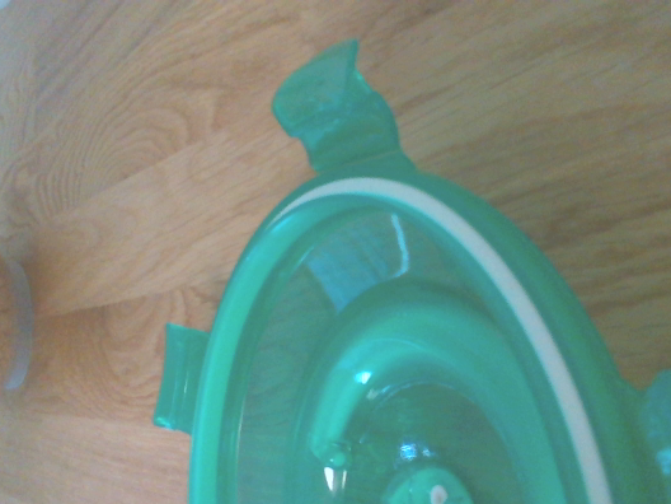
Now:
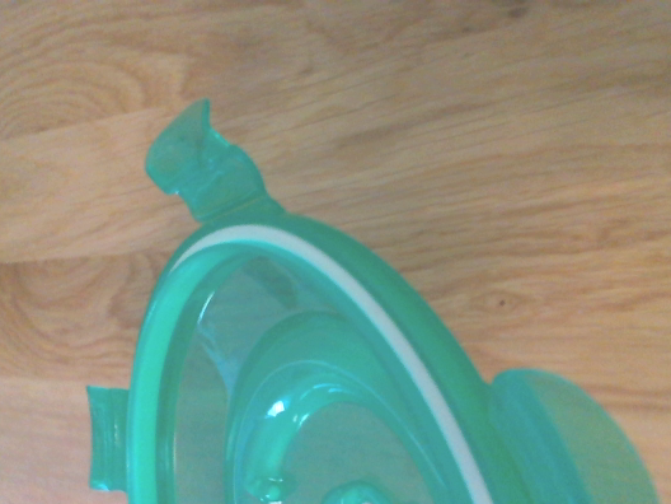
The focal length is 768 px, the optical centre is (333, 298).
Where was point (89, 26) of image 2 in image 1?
[157, 74]
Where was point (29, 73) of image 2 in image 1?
[120, 126]
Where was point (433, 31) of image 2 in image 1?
[400, 16]
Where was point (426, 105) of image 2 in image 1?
[395, 101]
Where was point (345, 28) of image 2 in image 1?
[328, 32]
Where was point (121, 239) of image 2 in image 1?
[168, 278]
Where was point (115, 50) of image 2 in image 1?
[172, 93]
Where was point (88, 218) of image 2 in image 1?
[148, 258]
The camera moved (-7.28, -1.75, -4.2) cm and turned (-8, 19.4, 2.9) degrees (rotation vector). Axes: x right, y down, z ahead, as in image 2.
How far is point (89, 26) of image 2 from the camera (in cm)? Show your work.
In image 1: (157, 74)
Lens distortion: small
Without the rotation = (157, 74) rotated by (8, -19.4, -2.9) degrees = (-192, -78)
Parallax in x = -192 - 89 = -281 px
Pixels from centre = -192 - 333 = -525 px
Depth = (focal length * move right - pixels from centre * move ahead) / parallax = (768 * (-7.28) - (-525) * (-4.2)) / (-281) = (-5591.04 - 2205) / (-281) = -7796.04 / (-281) = 27.7 cm
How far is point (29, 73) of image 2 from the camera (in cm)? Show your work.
In image 1: (120, 126)
Lens distortion: small
Without the rotation = (120, 126) rotated by (8, -19.4, -2.9) degrees = (-237, -14)
Parallax in x = -237 - 29 = -266 px
Pixels from centre = -237 - 333 = -570 px
Depth = (focal length * move right - pixels from centre * move ahead) / parallax = (768 * (-7.28) - (-570) * (-4.2)) / (-266) = (-5591.04 - 2394) / (-266) = -7985.04 / (-266) = 30.0 cm
